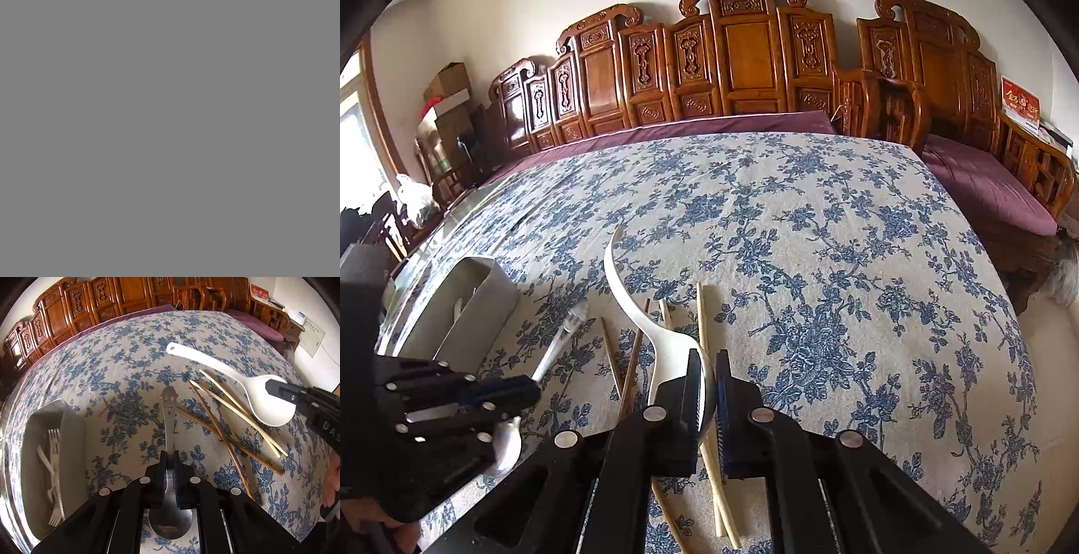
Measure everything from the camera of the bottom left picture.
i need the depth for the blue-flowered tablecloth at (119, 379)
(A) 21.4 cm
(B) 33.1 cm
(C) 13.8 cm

A

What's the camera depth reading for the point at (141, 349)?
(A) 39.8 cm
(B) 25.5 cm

B

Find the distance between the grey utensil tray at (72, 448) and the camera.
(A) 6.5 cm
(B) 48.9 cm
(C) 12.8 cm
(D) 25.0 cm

C

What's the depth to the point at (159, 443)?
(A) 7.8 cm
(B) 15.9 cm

B

